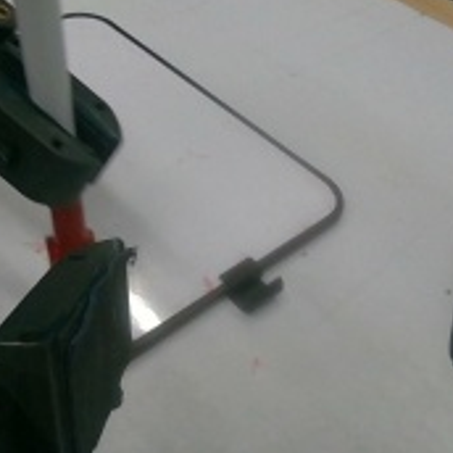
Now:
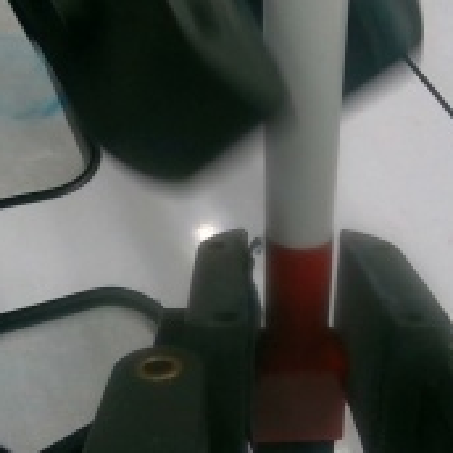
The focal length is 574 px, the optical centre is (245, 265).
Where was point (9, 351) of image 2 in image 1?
out of view
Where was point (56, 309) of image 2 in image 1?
out of view
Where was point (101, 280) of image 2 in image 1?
out of view
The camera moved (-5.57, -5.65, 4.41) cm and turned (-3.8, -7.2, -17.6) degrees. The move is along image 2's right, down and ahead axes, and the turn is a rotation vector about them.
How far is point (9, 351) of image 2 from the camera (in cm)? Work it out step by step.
Same point in image 1: out of view, so can't triangulate
Depth: about 15.2 cm
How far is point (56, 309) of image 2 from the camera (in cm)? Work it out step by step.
Same point in image 1: out of view, so can't triangulate
Depth: about 16.0 cm
